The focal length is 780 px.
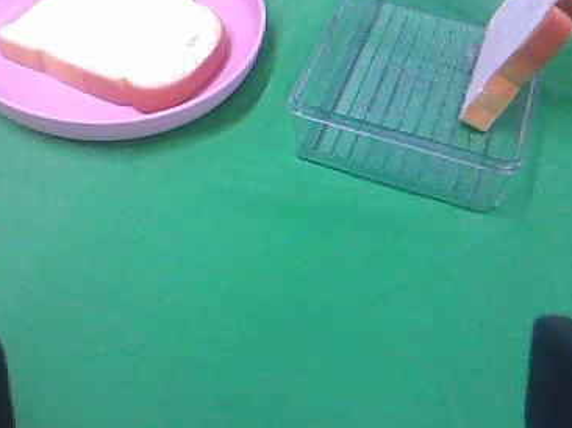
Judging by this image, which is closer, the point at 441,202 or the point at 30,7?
the point at 441,202

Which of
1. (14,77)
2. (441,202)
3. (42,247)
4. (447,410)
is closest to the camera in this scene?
(447,410)

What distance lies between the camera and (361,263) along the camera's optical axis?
1.415ft

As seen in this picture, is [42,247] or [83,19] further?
[83,19]

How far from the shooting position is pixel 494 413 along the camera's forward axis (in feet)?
1.256

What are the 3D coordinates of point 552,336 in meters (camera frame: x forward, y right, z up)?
(0.114, 0.038, -0.017)

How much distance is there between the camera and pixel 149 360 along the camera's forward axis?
389 mm

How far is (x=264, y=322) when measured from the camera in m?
0.405

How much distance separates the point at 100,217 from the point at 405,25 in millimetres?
267

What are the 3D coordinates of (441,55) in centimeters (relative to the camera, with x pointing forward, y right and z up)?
(54.6, 10.8, 11.1)

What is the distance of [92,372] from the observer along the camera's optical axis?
1.256ft

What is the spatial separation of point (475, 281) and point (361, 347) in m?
0.077

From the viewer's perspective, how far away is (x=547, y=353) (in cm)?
11.5

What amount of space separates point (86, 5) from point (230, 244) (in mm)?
202

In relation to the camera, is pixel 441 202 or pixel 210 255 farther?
pixel 441 202

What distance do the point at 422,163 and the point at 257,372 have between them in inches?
6.13

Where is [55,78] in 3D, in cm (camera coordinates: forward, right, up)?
(50.0, -15.0, 8.8)

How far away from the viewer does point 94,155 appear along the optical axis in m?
0.469

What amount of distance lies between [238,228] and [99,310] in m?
0.089

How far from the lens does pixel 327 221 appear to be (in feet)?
1.470

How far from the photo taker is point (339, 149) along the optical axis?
1.551ft

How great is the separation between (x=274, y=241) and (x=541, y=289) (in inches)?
5.74

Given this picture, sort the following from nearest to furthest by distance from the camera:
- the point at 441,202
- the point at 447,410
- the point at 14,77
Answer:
1. the point at 447,410
2. the point at 441,202
3. the point at 14,77
